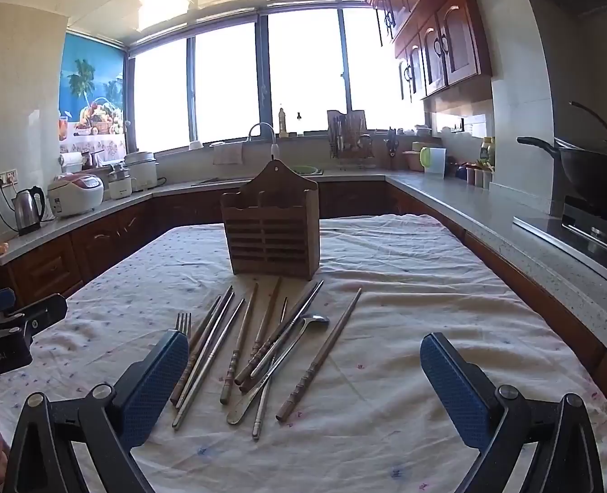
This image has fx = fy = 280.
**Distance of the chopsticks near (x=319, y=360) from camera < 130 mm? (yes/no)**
No.

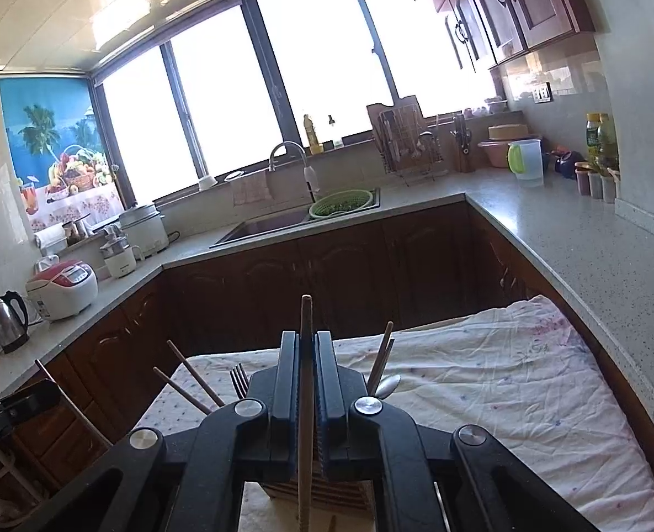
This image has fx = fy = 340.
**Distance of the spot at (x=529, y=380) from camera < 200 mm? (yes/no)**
No.

